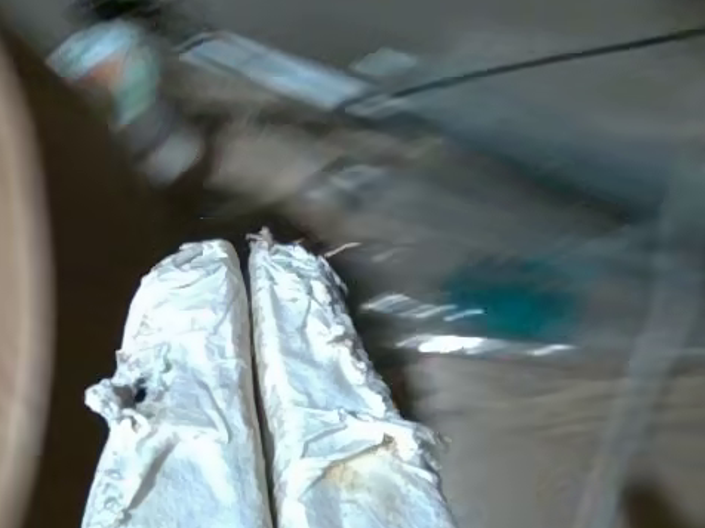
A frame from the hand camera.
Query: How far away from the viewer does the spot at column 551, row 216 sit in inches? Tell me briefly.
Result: Depth: 28.7 inches.
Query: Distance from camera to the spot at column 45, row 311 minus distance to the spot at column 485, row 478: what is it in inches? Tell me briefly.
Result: Looks like -21.2 inches.
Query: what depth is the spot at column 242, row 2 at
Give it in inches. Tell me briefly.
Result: The spot at column 242, row 2 sits about 24.9 inches away.
